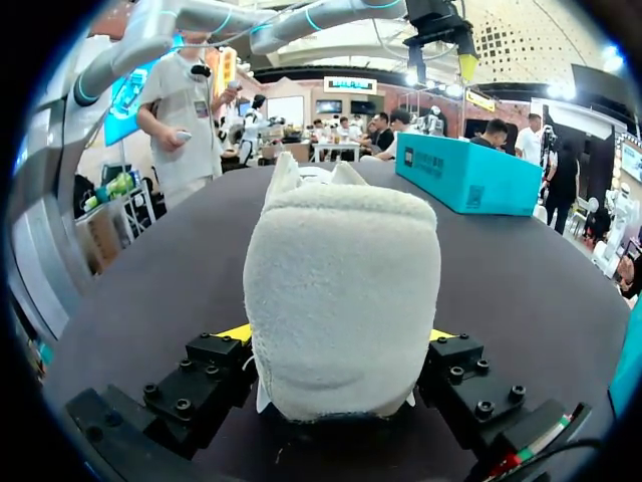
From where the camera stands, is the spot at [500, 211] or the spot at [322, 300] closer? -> The spot at [322, 300]
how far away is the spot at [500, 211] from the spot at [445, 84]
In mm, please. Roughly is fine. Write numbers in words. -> Six thousand six hundred twenty-three millimetres
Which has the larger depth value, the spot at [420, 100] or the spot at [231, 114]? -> The spot at [420, 100]
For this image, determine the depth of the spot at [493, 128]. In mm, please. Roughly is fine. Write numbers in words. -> One thousand ninety-four millimetres
